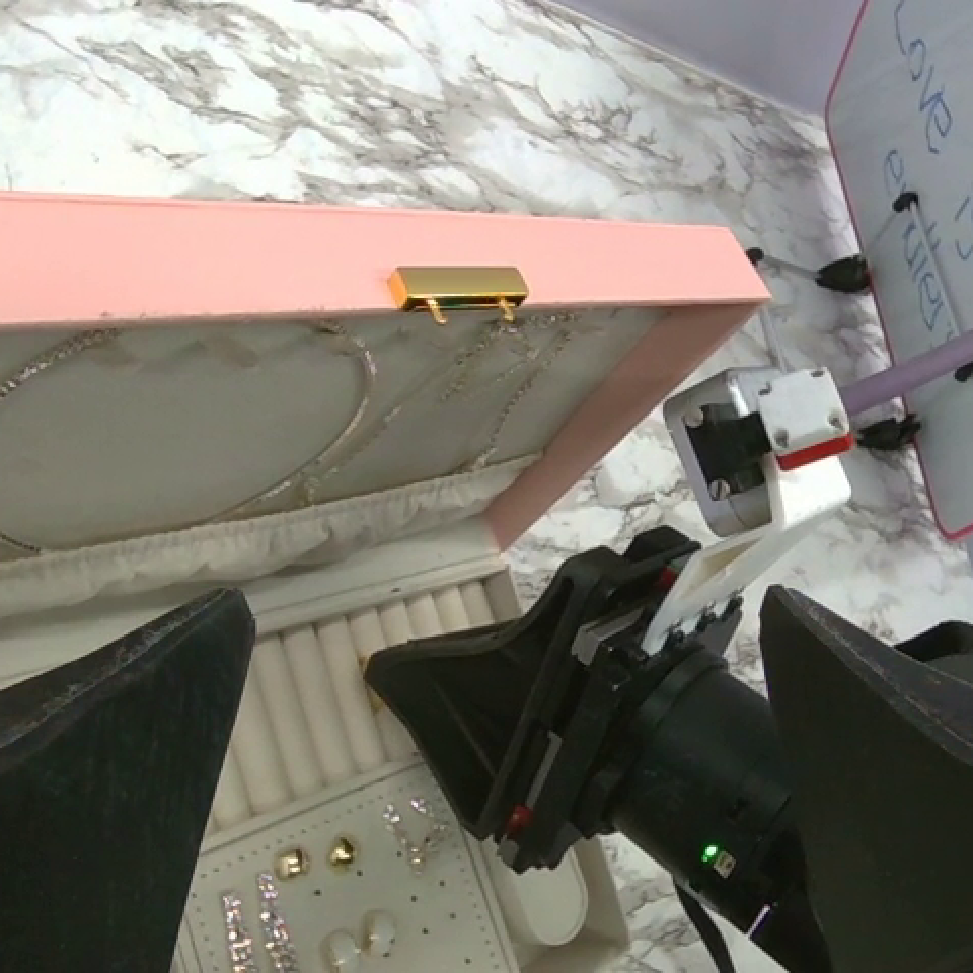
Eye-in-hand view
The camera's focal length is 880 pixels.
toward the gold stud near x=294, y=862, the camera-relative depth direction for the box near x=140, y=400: farther
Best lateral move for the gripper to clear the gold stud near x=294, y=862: right.
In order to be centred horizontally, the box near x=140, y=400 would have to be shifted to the right.
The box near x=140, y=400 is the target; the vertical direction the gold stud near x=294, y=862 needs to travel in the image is up.
